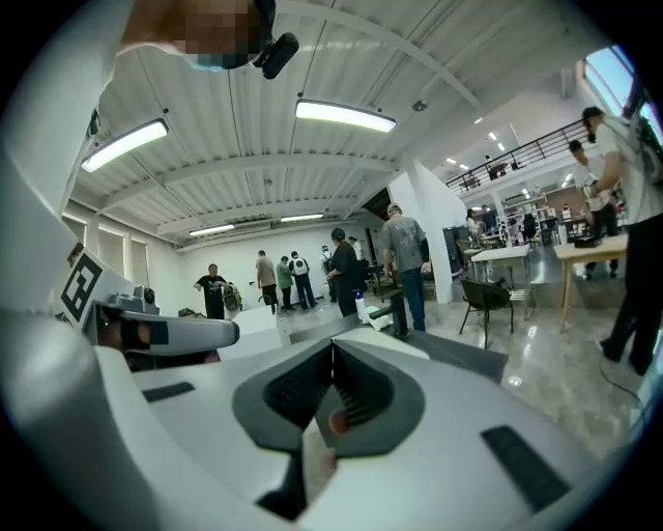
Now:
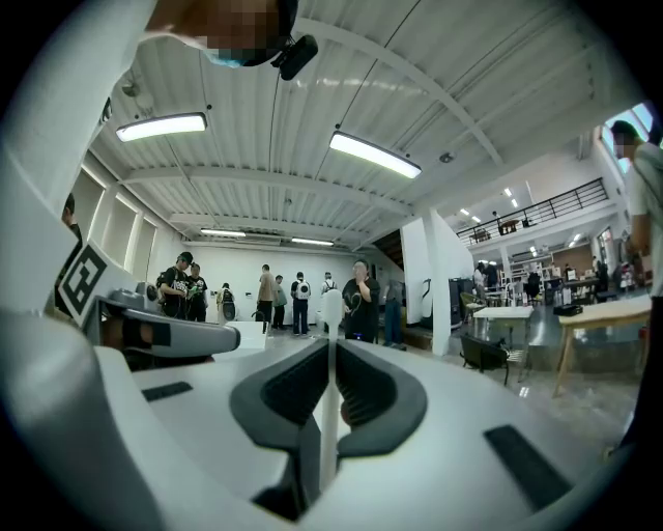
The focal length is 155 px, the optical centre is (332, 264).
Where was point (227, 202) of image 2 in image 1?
[208, 199]
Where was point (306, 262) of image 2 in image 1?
[300, 240]
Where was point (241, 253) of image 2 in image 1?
[235, 245]
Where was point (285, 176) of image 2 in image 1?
[258, 157]
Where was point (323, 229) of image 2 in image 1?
[310, 202]
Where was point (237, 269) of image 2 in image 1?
[234, 261]
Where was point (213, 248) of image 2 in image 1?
[206, 248]
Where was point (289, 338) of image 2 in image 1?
[299, 315]
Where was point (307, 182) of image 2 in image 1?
[282, 157]
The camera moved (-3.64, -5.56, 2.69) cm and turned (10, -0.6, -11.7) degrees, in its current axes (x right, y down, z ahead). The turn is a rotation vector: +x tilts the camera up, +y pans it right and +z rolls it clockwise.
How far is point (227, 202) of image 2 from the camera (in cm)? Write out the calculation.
Same point in image 1: (208, 199)
Lens distortion: too large to triangulate
Depth by eye ~ 271.2 cm
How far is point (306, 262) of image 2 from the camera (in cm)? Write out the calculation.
Same point in image 1: (300, 240)
Lens distortion: small
Without the rotation = (300, 240) rotated by (-10, 0.6, 11.7) degrees = (305, 261)
Shift in x = 305 - 306 = -1 px, too small to triangulate
Depth by eye ~ 478.2 cm
